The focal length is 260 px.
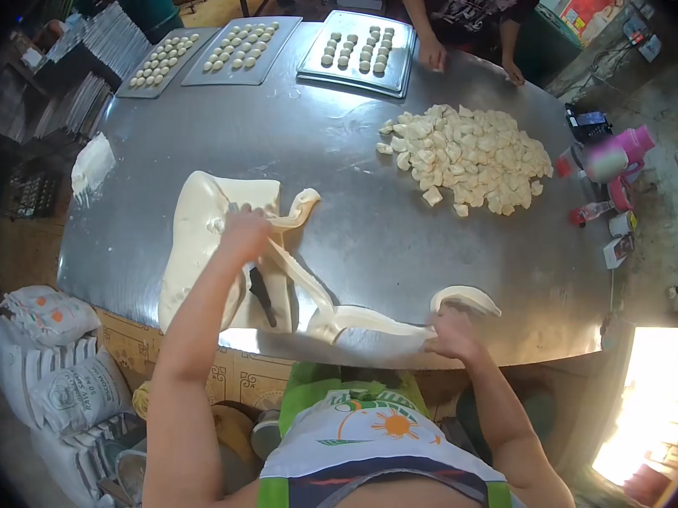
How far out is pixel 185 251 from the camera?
525 mm

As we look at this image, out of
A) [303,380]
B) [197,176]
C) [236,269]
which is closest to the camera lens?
[236,269]

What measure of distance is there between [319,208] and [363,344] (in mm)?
345

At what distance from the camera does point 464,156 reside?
23.03 inches

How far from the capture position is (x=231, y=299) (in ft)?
1.750

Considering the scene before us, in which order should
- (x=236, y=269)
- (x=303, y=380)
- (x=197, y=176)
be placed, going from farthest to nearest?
1. (x=303, y=380)
2. (x=197, y=176)
3. (x=236, y=269)

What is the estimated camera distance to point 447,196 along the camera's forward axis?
2.125 feet

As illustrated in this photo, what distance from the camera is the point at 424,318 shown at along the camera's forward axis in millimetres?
601

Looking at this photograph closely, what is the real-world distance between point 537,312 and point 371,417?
2.113 ft

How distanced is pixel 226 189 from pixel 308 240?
239 millimetres

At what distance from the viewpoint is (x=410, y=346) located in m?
0.580

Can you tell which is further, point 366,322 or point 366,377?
point 366,377

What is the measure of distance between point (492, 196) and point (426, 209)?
0.221m

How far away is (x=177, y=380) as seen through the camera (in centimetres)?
26.6

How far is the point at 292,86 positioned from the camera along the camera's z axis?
67.1 cm

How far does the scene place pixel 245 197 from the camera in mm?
586

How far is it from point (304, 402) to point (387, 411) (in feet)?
0.923

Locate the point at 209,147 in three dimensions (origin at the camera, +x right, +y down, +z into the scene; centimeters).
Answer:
(-36.8, -30.4, 62.9)

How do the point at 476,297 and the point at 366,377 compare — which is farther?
the point at 366,377

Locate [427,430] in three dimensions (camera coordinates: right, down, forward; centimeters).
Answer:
(13.0, 25.9, 30.1)

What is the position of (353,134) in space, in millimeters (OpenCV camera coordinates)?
(38, -328, 659)

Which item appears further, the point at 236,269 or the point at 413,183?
the point at 413,183

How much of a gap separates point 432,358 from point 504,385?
0.733ft
